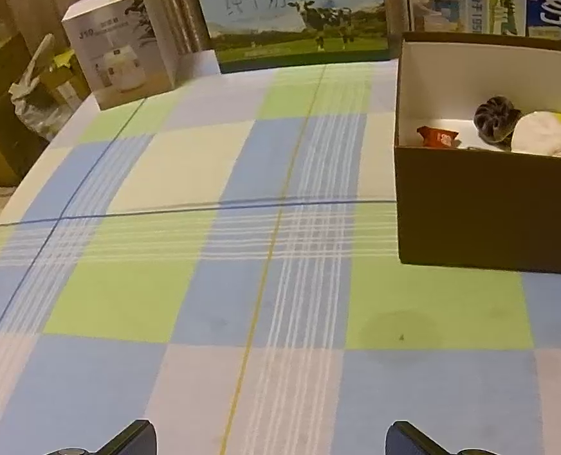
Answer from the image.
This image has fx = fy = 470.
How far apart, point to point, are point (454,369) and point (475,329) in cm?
4.1 centimetres.
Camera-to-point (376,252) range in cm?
42.4 centimetres.
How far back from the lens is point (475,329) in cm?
34.3 centimetres.
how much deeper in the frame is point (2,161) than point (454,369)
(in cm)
90.2 centimetres.
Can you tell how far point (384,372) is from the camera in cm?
33.2 centimetres.
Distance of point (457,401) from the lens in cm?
30.2 centimetres.
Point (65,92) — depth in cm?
122.3 centimetres.
